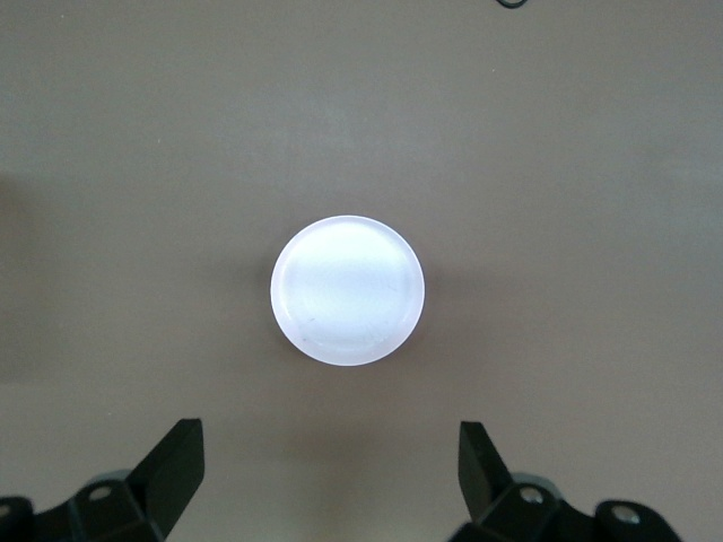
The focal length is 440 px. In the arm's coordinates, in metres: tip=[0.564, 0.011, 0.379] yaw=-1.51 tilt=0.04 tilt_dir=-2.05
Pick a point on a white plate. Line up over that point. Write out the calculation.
White plate: at (347, 279)
Where the gripper would land: (341, 279)
Error right in the image ≈ 0.008 m
Error up in the image ≈ -0.001 m
Image right, in the arm's axes = (cos(yaw), sin(yaw)) = (cos(-1.51), sin(-1.51)) = (0.061, -0.998)
Image up, in the arm's axes = (-sin(yaw), cos(yaw)) = (0.998, 0.061)
Move = error right × image right + error up × image up = 0.008 × (0.061, -0.998) + (-0.001) × (0.998, 0.061) = (-0.001, -0.008) m
Goal = tip + move = (0.564, 0.011) + (-0.001, -0.008) = (0.563, 0.003) m
Distance to move = √((-0.001)² + (-0.008)²) = 0.008 m
Lined up to begin with (within 0.02 m)? 0.008 < 0.02, so yes
